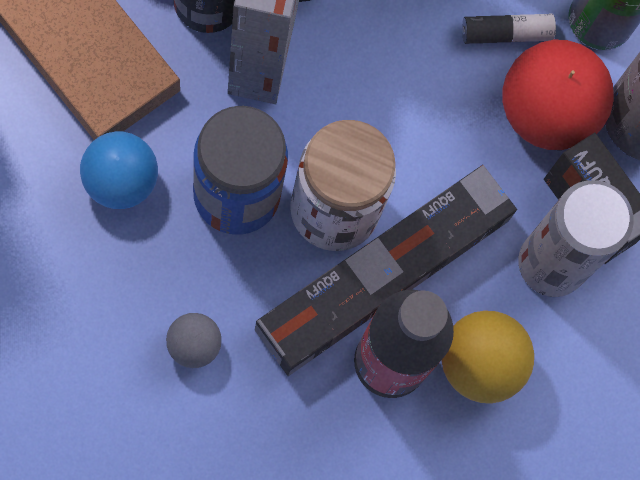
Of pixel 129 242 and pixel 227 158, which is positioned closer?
pixel 227 158

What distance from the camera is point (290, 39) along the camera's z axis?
3.923ft

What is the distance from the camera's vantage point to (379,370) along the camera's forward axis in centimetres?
106.7

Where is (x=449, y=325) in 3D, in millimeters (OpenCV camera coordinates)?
(86, 56, 1028)

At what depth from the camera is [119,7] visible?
1.17 metres

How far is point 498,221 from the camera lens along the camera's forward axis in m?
1.15

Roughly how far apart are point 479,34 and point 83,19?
30.2 centimetres

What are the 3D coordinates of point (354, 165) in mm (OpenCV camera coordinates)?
(23, -51, 1060)

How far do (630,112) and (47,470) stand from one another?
0.50 meters

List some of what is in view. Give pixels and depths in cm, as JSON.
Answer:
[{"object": "battery", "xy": [508, 28], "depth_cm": 120.2}, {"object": "ball", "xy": [193, 340], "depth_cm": 110.0}]

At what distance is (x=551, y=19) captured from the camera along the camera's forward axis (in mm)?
1206

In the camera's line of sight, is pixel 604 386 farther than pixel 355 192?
Yes

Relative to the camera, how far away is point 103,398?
112.3 cm

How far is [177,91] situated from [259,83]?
0.07m

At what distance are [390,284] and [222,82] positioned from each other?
0.21 m

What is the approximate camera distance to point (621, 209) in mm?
1051

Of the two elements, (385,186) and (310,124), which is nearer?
(385,186)

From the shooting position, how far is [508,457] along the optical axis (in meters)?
1.14
